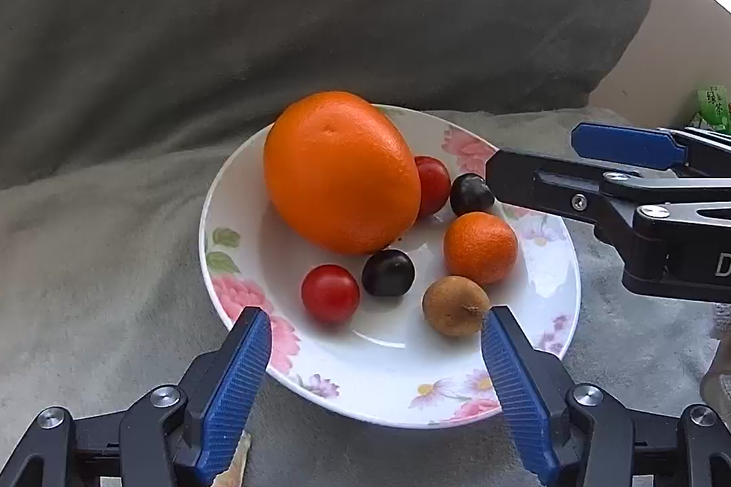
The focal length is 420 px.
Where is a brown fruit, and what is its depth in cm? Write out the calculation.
Position in the image: (454, 305)
Edge pixels: (441, 335), (467, 278)
Size in pixels = √((467 - 441)² + (335 - 278)²) = 63 px
True size ≈ 2.8 cm
Distance from the camera = focal length × true size / size in pixels = 420 × 2.8 / 63 = 18.7 cm
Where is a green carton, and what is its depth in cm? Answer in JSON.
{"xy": [713, 105], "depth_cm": 52.7}
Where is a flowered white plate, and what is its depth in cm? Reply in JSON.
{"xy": [560, 298], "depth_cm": 18.3}
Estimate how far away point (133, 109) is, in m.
0.221
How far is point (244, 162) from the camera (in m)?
0.194
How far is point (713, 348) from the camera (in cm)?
20.6
